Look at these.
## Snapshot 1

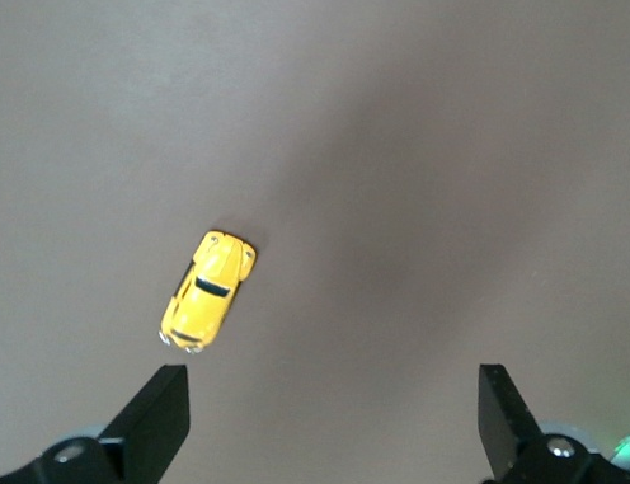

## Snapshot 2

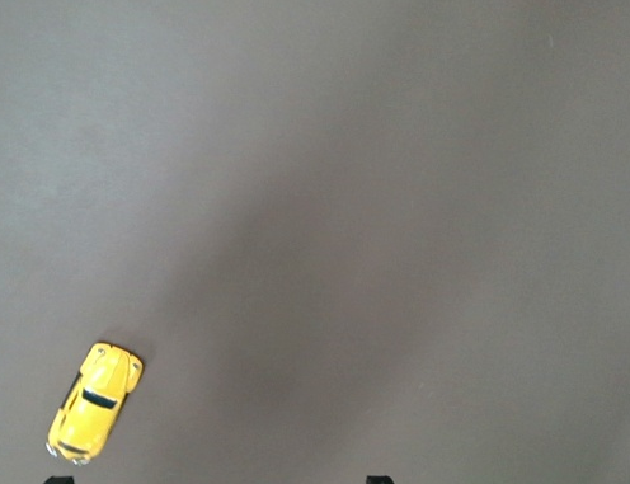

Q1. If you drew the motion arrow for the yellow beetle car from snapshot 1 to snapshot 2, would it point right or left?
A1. left

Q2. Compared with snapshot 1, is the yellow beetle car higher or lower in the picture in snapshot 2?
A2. lower

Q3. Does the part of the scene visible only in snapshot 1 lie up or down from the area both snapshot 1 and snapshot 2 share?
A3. down

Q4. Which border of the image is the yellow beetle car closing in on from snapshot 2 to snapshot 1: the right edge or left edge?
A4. right edge

